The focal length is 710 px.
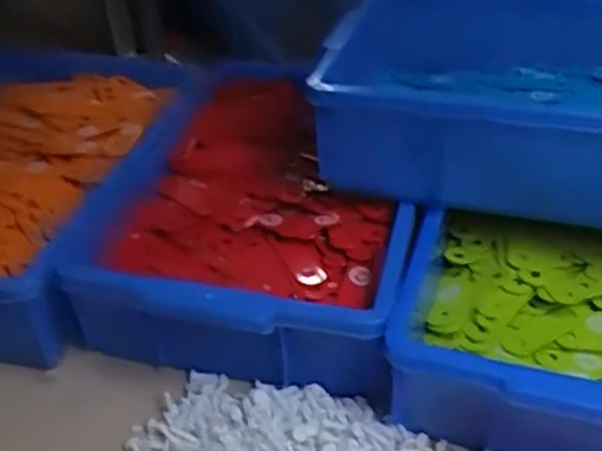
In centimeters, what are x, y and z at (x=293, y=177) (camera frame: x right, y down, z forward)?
(-0.6, -4.1, 60.6)

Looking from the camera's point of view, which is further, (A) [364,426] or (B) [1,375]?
(B) [1,375]

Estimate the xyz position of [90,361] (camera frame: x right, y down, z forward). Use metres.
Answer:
(-0.162, 0.105, 0.555)

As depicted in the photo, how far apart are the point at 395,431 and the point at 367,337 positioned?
78mm

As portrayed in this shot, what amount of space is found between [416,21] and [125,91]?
302 millimetres

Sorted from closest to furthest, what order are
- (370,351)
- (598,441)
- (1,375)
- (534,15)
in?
1. (598,441)
2. (370,351)
3. (1,375)
4. (534,15)

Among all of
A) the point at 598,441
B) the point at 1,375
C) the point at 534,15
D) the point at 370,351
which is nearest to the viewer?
the point at 598,441

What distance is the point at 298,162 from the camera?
1.991 feet

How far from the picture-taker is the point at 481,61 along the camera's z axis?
0.634 meters

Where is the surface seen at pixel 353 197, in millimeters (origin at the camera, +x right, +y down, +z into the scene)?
(42, -23, 570)

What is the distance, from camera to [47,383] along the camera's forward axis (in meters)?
0.540

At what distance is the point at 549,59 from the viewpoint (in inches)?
25.33

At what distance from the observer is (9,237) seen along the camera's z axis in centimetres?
57.4

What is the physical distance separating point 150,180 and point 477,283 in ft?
0.938

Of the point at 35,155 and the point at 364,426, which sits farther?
the point at 35,155

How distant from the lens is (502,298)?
1.756 feet

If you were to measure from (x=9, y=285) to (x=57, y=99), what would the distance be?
0.249 m

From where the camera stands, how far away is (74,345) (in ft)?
1.785

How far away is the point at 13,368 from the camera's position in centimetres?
55.5

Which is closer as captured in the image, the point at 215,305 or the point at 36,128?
the point at 215,305

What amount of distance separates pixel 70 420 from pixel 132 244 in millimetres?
137

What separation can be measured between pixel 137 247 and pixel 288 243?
0.118m

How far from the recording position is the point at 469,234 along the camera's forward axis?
23.10 inches
